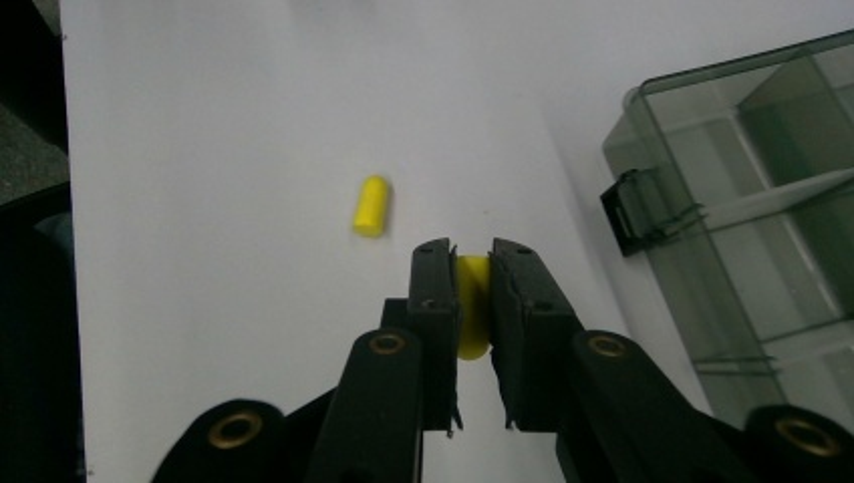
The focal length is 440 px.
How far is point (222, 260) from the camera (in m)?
0.183
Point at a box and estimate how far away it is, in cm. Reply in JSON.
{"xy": [744, 232], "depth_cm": 17.7}
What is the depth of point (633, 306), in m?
0.172
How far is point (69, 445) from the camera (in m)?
0.204
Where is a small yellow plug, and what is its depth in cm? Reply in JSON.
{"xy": [470, 306], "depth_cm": 8.8}
